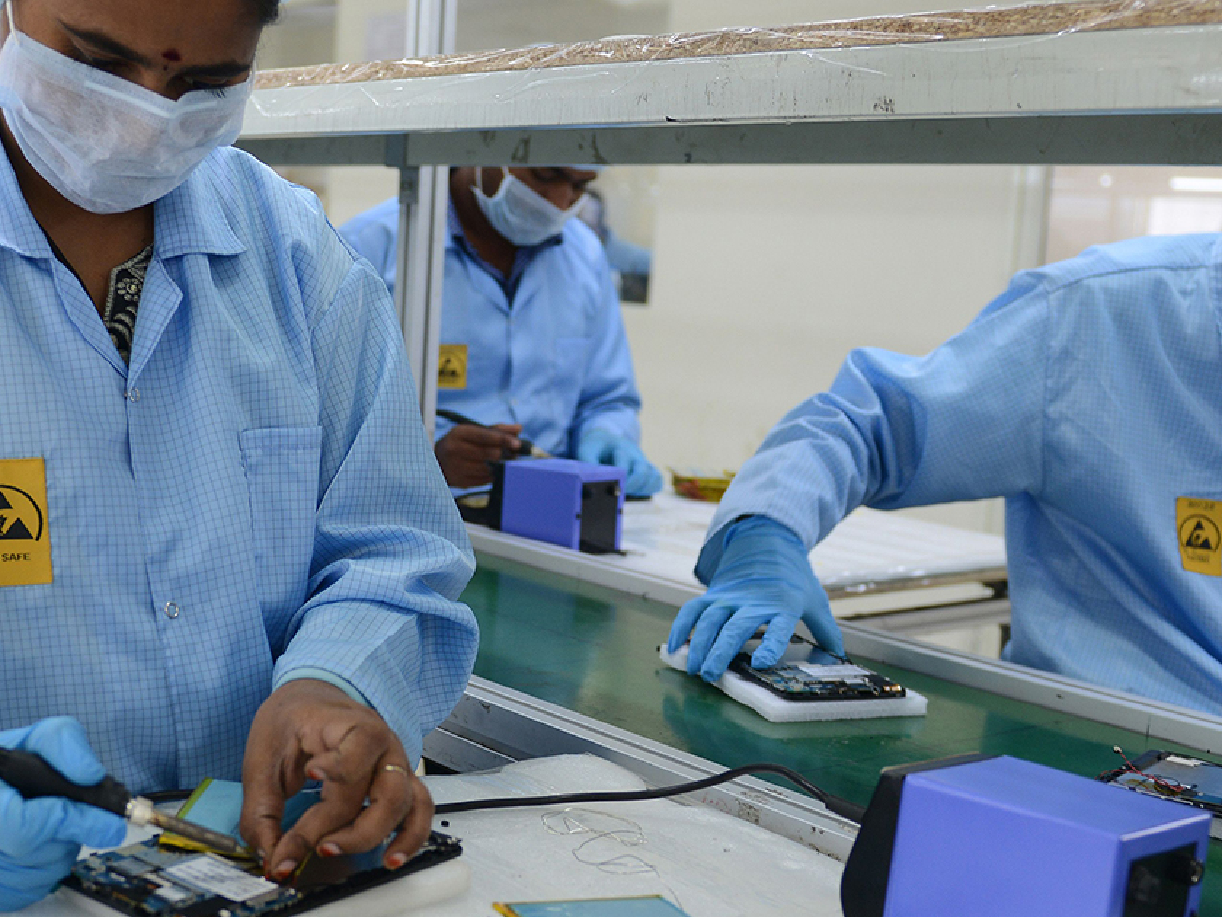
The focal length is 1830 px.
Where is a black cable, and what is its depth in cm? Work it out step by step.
Location: (662, 792)
Endpoints: (437, 808), (861, 808)
Span in pixels = 861 - 437 = 424 px
Physical span ≈ 25.5 cm
Distance = focal length * physical span / span in pixels = 1830 * 25.5 / 424 = 110.1 cm
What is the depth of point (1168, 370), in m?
1.659
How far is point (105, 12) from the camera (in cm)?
100.3
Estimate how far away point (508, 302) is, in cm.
277.9
